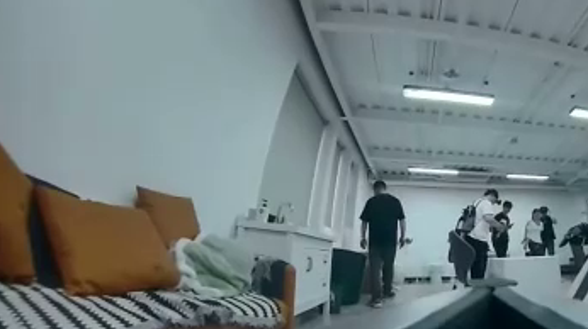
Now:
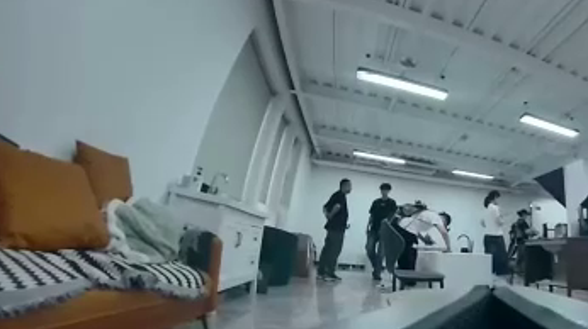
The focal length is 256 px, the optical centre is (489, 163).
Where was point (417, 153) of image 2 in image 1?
[469, 162]
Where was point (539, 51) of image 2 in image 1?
[580, 41]
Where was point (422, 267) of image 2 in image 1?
[490, 274]
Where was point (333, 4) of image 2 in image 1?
[370, 28]
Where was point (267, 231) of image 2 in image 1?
[336, 253]
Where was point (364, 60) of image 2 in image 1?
[408, 77]
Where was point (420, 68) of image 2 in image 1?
[463, 77]
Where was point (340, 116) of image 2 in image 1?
[391, 135]
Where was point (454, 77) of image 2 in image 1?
[498, 81]
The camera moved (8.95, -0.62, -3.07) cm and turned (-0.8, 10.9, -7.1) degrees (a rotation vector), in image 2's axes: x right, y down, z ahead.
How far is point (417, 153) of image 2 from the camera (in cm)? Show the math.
Same point in image 1: (469, 162)
Lens distortion: small
Without the rotation = (469, 162) rotated by (0.8, -10.9, 7.1) degrees = (419, 153)
Disparity in x = 419 - 417 = 2 px, too small to triangulate
Depth ≈ 496.7 cm
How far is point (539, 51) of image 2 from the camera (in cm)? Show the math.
Same point in image 1: (580, 41)
Lens distortion: too large to triangulate
Depth ≈ 296.8 cm
